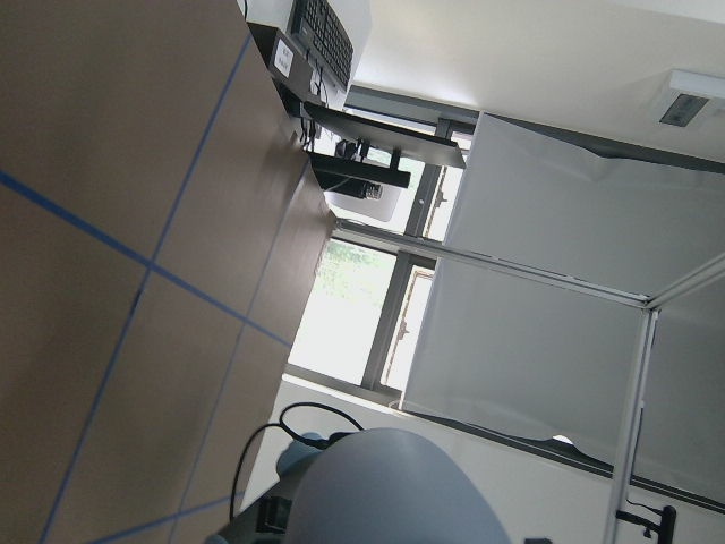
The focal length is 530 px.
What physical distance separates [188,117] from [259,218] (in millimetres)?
339

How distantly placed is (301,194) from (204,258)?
408 millimetres

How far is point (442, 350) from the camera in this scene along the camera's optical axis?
2.640 metres

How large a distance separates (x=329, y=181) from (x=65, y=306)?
2.983 ft

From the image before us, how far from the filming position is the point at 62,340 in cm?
62.3

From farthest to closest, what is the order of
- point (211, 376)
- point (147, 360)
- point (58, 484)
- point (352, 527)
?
1. point (211, 376)
2. point (147, 360)
3. point (58, 484)
4. point (352, 527)

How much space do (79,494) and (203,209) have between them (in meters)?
0.452

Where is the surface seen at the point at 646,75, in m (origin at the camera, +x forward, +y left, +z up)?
(2.272, -1.229, 0.862)

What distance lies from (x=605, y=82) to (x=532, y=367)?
137.1 cm

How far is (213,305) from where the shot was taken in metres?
0.977

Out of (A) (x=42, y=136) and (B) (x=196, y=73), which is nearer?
(A) (x=42, y=136)

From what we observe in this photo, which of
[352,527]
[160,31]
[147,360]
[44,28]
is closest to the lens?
[352,527]

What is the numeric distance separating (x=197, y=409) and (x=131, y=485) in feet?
0.626

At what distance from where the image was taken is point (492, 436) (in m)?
2.483

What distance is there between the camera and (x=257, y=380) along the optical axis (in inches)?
51.48

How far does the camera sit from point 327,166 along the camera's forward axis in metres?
1.316

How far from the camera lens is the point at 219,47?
2.527 ft

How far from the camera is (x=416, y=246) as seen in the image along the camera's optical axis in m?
1.529

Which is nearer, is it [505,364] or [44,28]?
[44,28]

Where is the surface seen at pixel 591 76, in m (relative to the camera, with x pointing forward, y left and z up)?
(2.396, -1.046, 0.902)

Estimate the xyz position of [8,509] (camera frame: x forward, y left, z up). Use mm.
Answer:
(608, 412, -274)

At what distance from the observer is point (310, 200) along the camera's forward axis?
1322 mm

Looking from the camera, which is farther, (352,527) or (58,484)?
(58,484)
